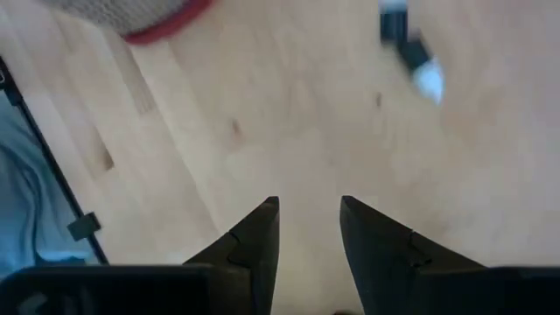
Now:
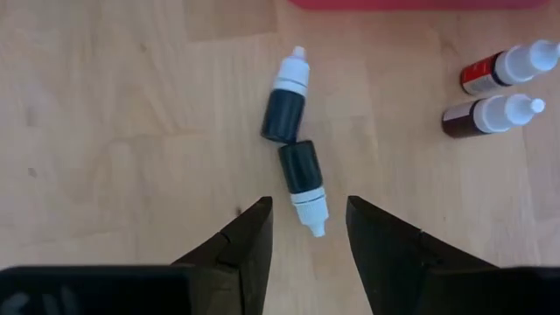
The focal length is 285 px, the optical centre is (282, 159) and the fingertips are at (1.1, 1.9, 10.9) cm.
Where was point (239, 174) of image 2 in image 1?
[372, 73]
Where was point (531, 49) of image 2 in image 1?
out of view
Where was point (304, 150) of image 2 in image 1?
[414, 46]
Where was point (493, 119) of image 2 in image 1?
out of view
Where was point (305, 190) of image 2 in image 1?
[417, 66]
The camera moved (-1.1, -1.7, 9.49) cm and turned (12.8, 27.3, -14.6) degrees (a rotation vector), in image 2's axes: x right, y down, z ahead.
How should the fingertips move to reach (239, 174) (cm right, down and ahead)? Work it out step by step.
Same point in image 1: (372, 73)
Lens distortion: small
Corrected for the turn = (372, 73) rotated by (-12.8, -27.3, 14.6) degrees = (243, 148)
Parallax in y = 148 − 174 = -26 px
Pixels from centre = 148 − 159 = -11 px
Depth = (focal length × move down − pixels from centre × move ahead) / parallax = (285 × (-1.7) − (-11) × 9.49) / (-26) = (-484.5 − (-104.39)) / (-26) = -380.11 / (-26) = 14.6 cm
Right of the camera = (x − centre x) × depth / focal length = (239 − 282) × 14.6 / 285 = -2.2 cm
Down from the camera = (y − centre y) × depth / focal length = (174 − 159) × 14.6 / 285 = 0.8 cm
From the fingertips = (right, down, depth) − fingertips = (-2.2, 0.8, 14.6) − (1.1, 1.9, 10.9) = (-3.3, -1.1, 3.7) cm
Between the fingers? no
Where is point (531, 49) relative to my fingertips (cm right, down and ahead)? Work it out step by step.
Same point in image 1: out of view, so can't triangulate
Estimated depth ≈ 12.9 cm
Right of the camera ≈ 11.5 cm
Down from the camera ≈ -5.0 cm
From the fingertips = (right, down, depth) − fingertips = (11.5, -5.0, 12.9) − (1.1, 1.9, 10.9) = (10.4, -6.9, 2.0) cm
Between the fingers? no
